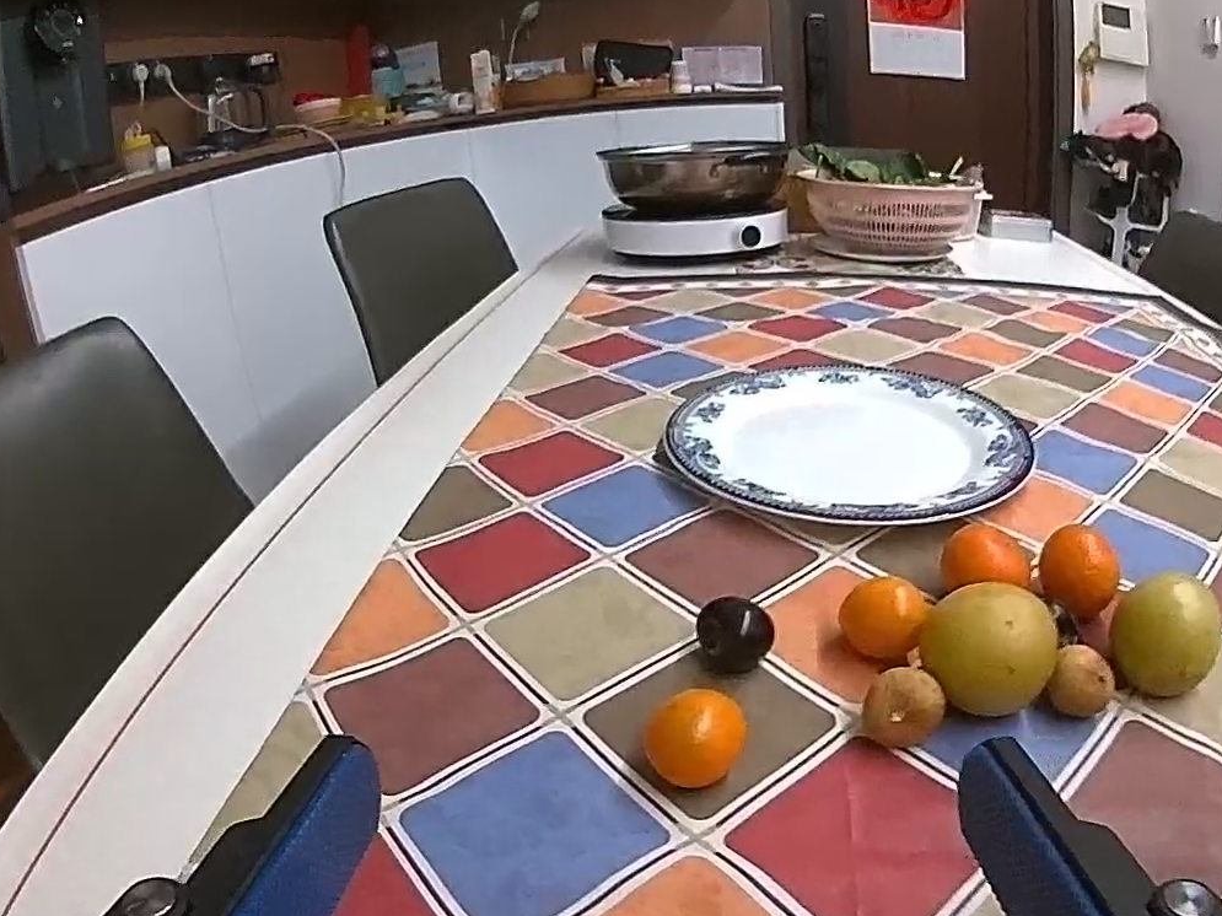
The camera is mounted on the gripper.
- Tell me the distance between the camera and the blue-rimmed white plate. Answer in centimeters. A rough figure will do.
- 44 cm
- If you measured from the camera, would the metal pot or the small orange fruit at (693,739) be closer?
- The small orange fruit
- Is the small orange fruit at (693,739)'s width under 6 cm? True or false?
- True
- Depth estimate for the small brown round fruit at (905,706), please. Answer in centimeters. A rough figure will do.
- 23 cm
